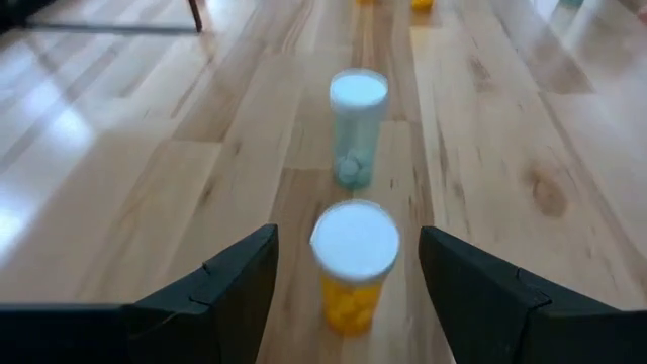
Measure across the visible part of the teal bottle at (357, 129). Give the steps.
True size ≈ 2.2 cm
Opposite edges: (334, 129), (379, 129)
Size in pixels = 379 − 334 = 45 px
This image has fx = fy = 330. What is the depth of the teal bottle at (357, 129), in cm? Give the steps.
Distance = focal length × true size ÷ size in pixels = 330 × 2.2 ÷ 45 = 16.1 cm
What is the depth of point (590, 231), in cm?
17.0
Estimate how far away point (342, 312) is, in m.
0.126
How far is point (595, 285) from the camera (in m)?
0.152
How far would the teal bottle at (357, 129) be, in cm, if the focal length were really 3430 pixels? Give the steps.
Distance = focal length × true size ÷ size in pixels = 3430 × 2.2 ÷ 45 = 167.7 cm
